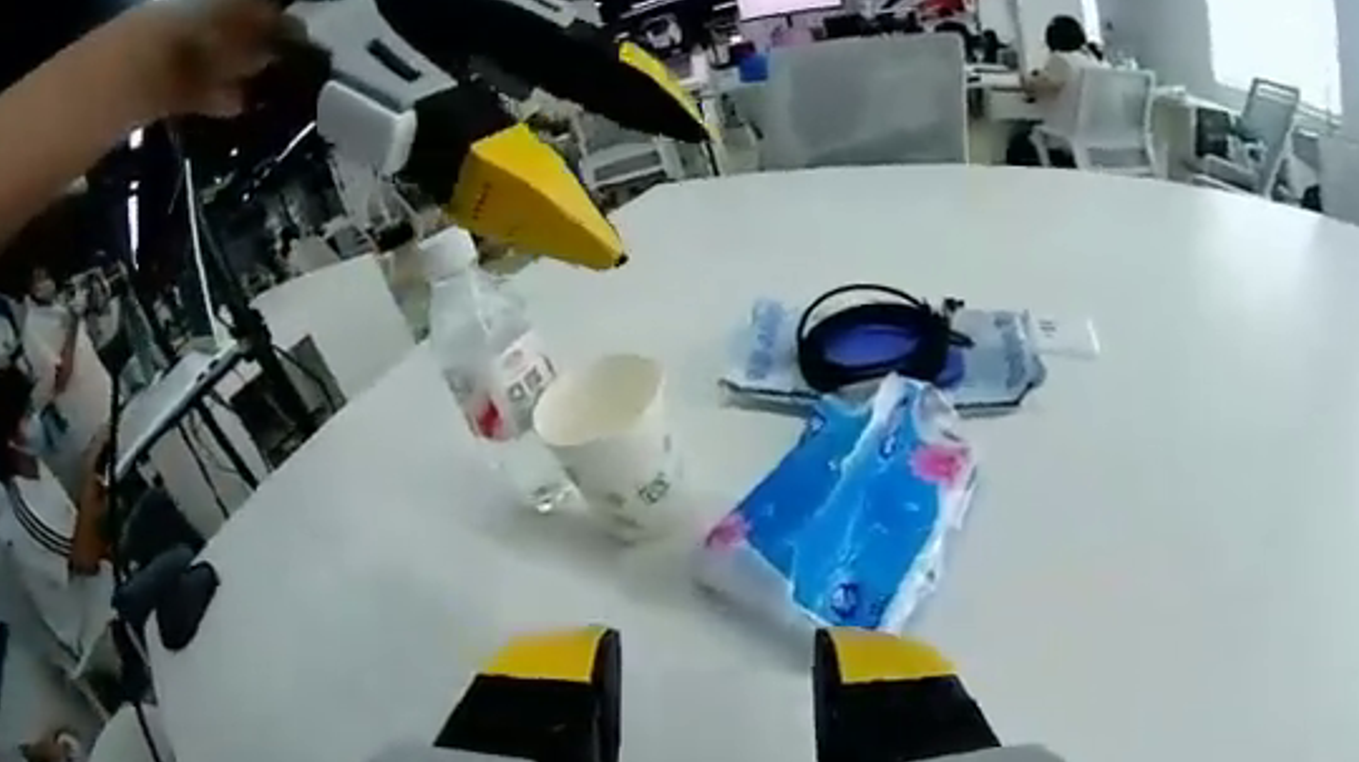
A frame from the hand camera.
the white paper cup span	0.100 m
line length the blue tissue pack near <841, 541> to the white paper cup near <612, 466>	0.114 m
